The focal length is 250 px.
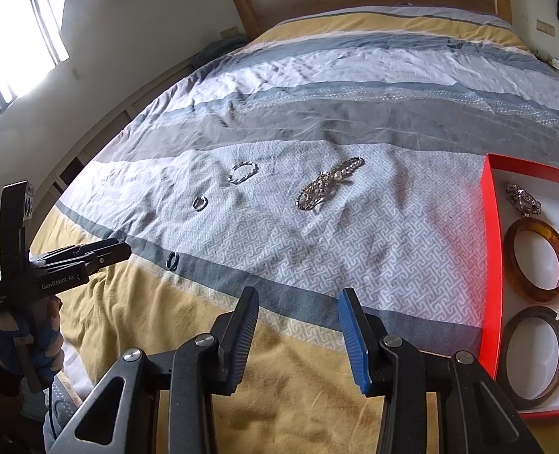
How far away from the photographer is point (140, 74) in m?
1.258

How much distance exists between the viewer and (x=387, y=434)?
0.128ft

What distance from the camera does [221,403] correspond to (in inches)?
5.60

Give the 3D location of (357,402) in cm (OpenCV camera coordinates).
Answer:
(4.6, 10.8, 11.9)

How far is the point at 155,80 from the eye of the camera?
1.377 meters

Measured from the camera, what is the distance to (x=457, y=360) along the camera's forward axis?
0.057 meters

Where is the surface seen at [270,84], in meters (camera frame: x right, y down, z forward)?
(-0.027, -0.356, 0.546)

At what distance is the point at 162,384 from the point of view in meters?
0.064

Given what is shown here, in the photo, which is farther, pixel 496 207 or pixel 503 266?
pixel 496 207

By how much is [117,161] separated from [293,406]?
2.319 feet

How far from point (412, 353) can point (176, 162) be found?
0.428 meters

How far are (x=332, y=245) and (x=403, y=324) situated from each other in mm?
86

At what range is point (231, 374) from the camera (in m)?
0.068

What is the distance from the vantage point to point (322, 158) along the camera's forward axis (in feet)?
0.895

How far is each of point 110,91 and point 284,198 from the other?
1.615m

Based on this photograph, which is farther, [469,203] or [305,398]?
[469,203]

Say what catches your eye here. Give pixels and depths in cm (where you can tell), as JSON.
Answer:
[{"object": "dark bangle", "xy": [533, 354]}, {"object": "amber bangle", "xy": [541, 259]}, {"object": "window", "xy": [8, 38]}, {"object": "red tray", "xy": [489, 258], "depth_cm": 13.3}, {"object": "chain bracelet", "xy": [328, 183]}]

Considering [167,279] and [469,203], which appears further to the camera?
[167,279]
